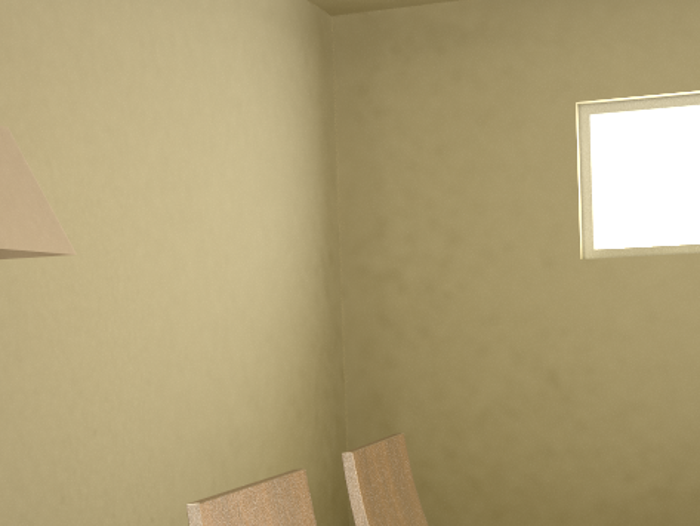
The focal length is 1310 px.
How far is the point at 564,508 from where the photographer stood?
23.4ft

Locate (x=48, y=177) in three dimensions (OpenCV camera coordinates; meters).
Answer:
(-1.05, -0.30, 4.56)

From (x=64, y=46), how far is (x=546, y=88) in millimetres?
3277

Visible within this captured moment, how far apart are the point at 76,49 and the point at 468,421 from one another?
11.3 feet

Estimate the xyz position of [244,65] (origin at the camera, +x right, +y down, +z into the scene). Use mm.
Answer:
(-505, -938, 6352)

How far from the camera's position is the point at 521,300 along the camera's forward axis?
7.25 m

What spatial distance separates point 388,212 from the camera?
750 cm

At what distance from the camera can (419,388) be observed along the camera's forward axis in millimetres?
7408

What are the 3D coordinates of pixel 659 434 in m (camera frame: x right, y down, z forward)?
(1.64, 0.91, 6.99)

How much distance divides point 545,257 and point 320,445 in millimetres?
1597

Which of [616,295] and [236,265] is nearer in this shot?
[236,265]

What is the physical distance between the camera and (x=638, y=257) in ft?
23.2

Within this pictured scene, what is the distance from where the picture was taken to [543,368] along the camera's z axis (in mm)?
7197

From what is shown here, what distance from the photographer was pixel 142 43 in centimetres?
533

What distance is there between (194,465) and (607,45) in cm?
328

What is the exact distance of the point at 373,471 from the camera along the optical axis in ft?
6.98

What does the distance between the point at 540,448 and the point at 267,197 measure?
2.08 meters

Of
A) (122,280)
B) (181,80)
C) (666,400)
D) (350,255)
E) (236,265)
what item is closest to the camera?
(122,280)

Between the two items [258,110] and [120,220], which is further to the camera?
[258,110]

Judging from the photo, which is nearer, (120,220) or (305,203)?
(120,220)

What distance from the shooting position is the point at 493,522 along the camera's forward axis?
725 cm

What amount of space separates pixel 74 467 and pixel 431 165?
341cm

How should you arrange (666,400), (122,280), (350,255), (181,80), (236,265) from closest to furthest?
1. (122,280)
2. (181,80)
3. (236,265)
4. (666,400)
5. (350,255)
